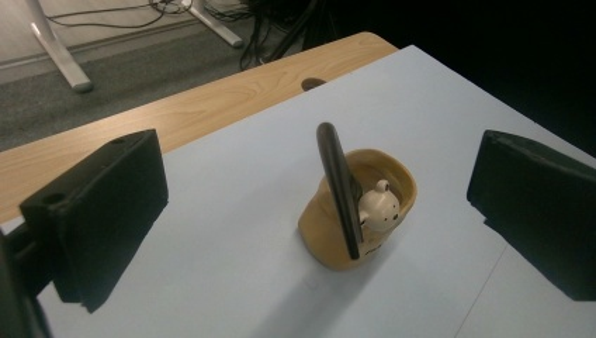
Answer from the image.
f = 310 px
| estimated depth of the small tan holder seen at (x=326, y=233) | 24.0 cm |
| the spot at pixel (x=383, y=317) distance from viewpoint | 25.0 cm |
| camera-to-spot at pixel (x=82, y=72) distance | 120.3 cm |
